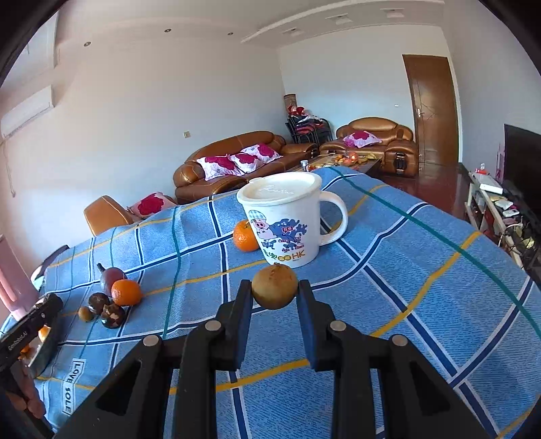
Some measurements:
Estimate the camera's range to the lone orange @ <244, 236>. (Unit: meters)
I'd estimate 0.288 meters.

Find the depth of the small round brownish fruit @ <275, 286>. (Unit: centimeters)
That's 10.4 centimeters.

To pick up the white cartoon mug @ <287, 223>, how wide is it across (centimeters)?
That'd be about 10.4 centimeters.

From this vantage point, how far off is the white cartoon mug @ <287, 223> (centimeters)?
21.4 centimeters, roughly.

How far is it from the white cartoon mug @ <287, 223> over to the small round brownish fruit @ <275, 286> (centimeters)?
Approximately 11.7 centimeters.

